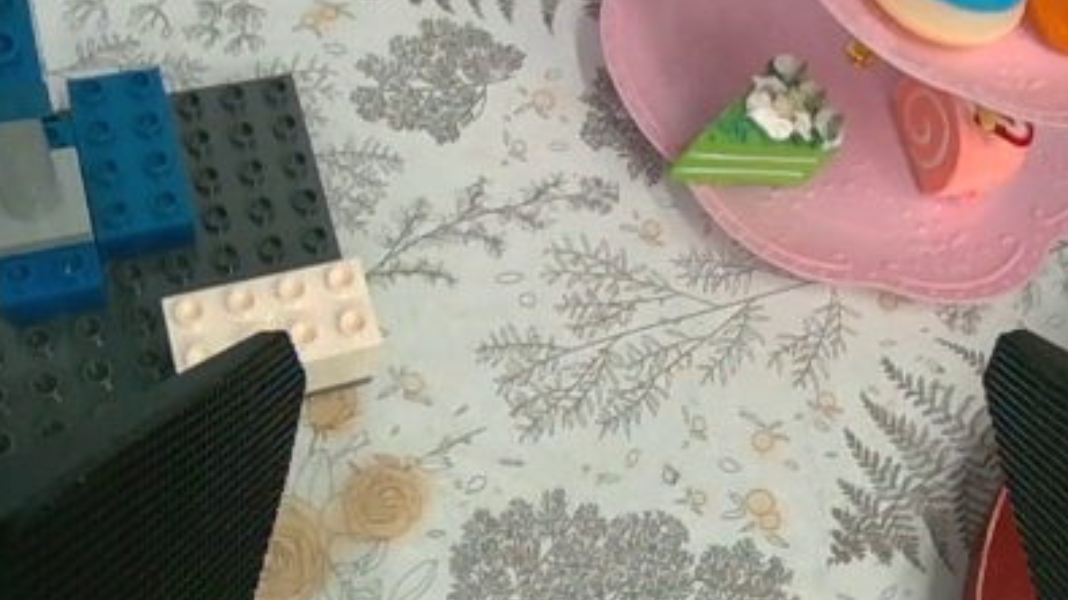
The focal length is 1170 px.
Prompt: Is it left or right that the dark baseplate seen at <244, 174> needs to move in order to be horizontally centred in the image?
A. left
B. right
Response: B. right

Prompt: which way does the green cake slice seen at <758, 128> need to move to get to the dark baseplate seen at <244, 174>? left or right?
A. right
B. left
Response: B. left

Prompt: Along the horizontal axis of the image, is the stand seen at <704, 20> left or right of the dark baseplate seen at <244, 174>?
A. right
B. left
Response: A. right

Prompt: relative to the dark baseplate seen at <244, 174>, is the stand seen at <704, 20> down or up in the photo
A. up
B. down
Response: A. up

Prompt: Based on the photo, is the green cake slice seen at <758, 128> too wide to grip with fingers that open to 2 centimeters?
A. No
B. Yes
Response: B. Yes

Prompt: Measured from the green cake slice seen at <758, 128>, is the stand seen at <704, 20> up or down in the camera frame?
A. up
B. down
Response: A. up

